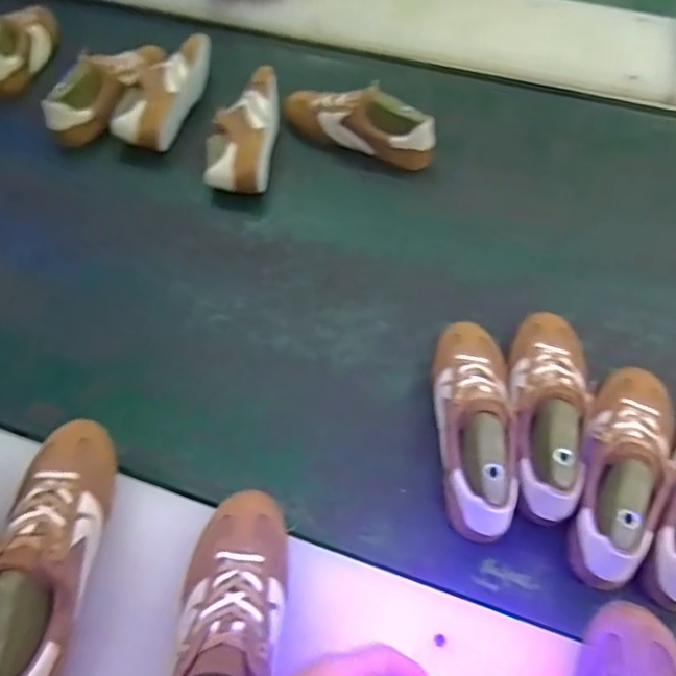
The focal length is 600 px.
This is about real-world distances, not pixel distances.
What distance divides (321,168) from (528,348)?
434mm

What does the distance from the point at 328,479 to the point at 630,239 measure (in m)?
0.515

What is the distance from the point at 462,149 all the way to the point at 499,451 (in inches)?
21.62

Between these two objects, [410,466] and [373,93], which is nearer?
[410,466]

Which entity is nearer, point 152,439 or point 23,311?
point 152,439

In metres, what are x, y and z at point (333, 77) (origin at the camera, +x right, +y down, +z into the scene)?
(-0.009, -0.492, 1.140)

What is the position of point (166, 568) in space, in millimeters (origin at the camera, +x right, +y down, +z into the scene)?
(-162, 217, 568)

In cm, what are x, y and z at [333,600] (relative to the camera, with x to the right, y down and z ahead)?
(-0.4, 23.3, 53.6)

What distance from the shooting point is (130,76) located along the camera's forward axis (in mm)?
983

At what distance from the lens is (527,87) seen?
104.5 centimetres

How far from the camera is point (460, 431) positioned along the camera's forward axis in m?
0.609

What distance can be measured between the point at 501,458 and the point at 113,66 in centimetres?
85.0

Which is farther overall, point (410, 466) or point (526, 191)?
point (526, 191)

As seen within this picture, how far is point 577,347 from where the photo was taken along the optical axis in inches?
27.91

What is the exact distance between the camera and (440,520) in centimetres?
61.9

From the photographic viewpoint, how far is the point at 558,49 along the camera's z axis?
3.435 feet

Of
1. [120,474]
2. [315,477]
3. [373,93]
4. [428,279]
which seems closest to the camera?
[120,474]

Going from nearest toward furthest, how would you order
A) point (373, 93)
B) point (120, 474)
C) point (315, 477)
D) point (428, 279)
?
point (120, 474) < point (315, 477) < point (428, 279) < point (373, 93)

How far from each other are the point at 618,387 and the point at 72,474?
57.7 cm

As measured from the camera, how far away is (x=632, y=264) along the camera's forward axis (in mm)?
786

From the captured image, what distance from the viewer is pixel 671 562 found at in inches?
21.84

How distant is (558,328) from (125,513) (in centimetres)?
51.7

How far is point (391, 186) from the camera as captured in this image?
90.4 cm
